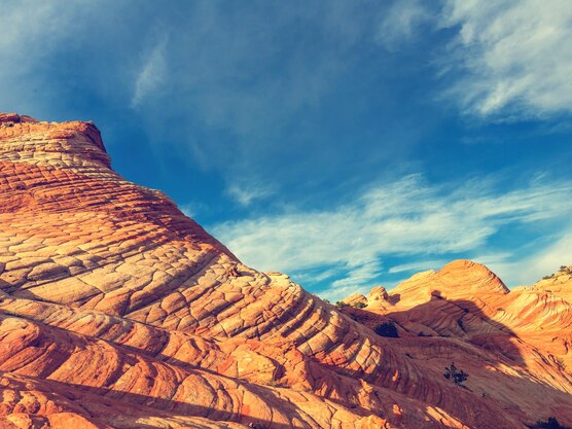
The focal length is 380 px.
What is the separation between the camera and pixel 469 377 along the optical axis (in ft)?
134

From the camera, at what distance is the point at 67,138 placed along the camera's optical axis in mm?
50342

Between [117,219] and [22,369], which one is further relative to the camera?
[117,219]

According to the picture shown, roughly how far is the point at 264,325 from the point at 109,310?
11310 millimetres

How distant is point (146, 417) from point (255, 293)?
19192 mm

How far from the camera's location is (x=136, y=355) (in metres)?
20.6

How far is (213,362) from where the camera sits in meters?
24.1

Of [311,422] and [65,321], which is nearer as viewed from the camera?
[311,422]

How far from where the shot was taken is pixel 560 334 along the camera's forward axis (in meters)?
52.5

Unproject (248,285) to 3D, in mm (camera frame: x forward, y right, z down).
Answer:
(34144, -3305, 6303)

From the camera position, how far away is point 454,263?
75.5 meters

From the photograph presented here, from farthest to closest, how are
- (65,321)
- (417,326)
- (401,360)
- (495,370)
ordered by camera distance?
(417,326)
(495,370)
(401,360)
(65,321)

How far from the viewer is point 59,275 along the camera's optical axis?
27427 millimetres

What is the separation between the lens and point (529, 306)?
5670cm

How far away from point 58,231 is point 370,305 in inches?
2191

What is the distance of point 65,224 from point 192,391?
23446 millimetres

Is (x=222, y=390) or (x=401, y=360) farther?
(x=401, y=360)

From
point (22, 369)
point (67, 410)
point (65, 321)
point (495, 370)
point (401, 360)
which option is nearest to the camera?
point (67, 410)

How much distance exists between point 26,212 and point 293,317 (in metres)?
26.9

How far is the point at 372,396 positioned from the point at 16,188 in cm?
3856

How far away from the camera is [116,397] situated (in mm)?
17056

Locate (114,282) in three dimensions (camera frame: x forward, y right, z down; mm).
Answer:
(28656, -12587, 5008)

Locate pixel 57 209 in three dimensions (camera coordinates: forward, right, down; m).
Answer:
(38.19, -22.32, -0.49)
